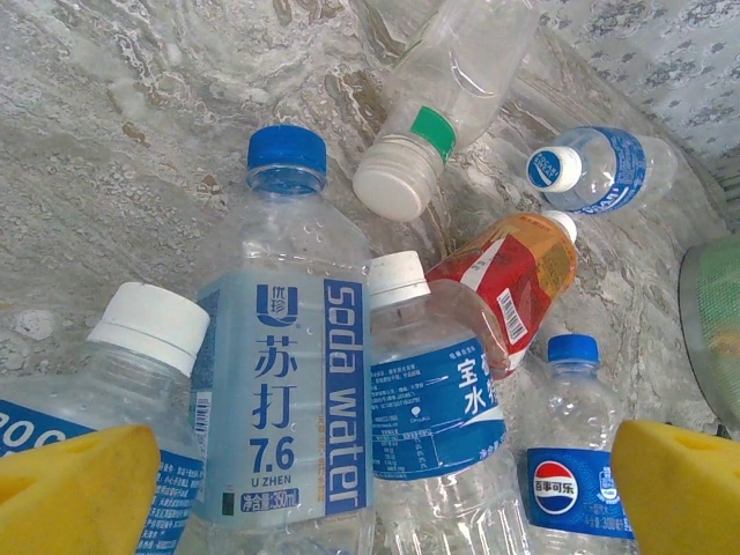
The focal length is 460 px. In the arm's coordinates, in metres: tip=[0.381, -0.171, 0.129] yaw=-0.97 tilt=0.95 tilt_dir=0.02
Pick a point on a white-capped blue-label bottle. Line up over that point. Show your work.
White-capped blue-label bottle: pixel (434, 394)
Going straight down, the gripper lands at: (272, 439)
Offset right in the image ≈ 0.063 m
Offset up in the image ≈ 0.015 m
Image right, in the arm's axes = (cos(yaw), sin(yaw)) = (cos(-0.97), sin(-0.97)) = (0.565, -0.825)
Image up, in the arm's axes = (-sin(yaw), cos(yaw)) = (0.825, 0.565)
Move = offset right × image right + offset up × image up = 0.063 × (0.565, -0.825) + 0.015 × (0.825, 0.565) = (0.048, -0.044) m
Goal = tip + move = (0.381, -0.171) + (0.048, -0.044) = (0.429, -0.215) m
Distance to move = √(0.048² + (-0.044)²) = 0.065 m
Already lined up (within 0.02 m)? 0.065 ≥ 0.02, so no
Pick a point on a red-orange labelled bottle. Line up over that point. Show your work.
Red-orange labelled bottle: pixel (509, 279)
Going straight down, the gripper lands at: (272, 439)
Offset right in the image ≈ 0.112 m
Offset up in the image ≈ 0.070 m
Image right, in the arm's axes = (cos(yaw), sin(yaw)) = (cos(-0.97), sin(-0.97)) = (0.565, -0.825)
Image up, in the arm's axes = (-sin(yaw), cos(yaw)) = (0.825, 0.565)
Move = offset right × image right + offset up × image up = 0.112 × (0.565, -0.825) + 0.070 × (0.825, 0.565) = (0.121, -0.053) m
Goal = tip + move = (0.381, -0.171) + (0.121, -0.053) = (0.502, -0.224) m
Distance to move = √(0.121² + (-0.053)²) = 0.132 m
Already lined up (within 0.02 m)? 0.132 ≥ 0.02, so no
